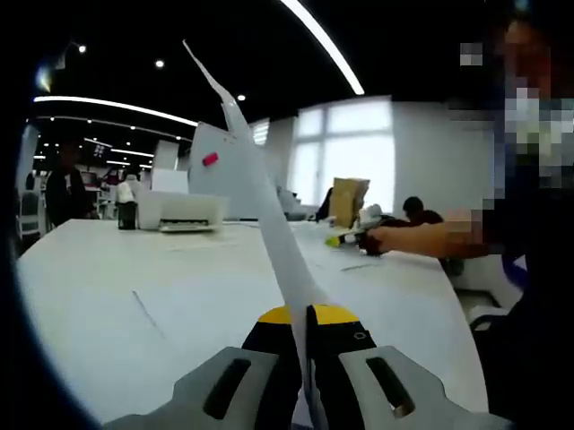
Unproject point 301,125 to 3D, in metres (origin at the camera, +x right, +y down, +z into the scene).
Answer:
(-0.025, -1.576, 3.056)

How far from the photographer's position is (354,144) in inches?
100.27

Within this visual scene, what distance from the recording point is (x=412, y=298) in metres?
0.256

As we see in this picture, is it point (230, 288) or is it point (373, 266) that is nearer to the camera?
point (230, 288)

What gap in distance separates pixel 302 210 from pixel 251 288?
2.542m

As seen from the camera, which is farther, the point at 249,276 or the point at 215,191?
the point at 215,191

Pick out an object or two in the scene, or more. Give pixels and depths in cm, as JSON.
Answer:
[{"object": "worktop", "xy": [162, 296], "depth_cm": 18.2}]

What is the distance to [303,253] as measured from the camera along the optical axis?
54.9cm

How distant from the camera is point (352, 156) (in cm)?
256.3

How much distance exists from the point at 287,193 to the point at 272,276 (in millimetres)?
2356

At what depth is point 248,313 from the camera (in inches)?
7.87

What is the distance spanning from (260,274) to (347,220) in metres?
1.383

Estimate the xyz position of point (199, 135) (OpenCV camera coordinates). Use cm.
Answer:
(-63.6, -49.2, 96.1)

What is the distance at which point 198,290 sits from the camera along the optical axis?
0.227 meters

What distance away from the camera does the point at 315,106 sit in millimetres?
2935

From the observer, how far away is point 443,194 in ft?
6.133

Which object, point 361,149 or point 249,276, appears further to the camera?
point 361,149

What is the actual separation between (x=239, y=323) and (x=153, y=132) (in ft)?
18.500
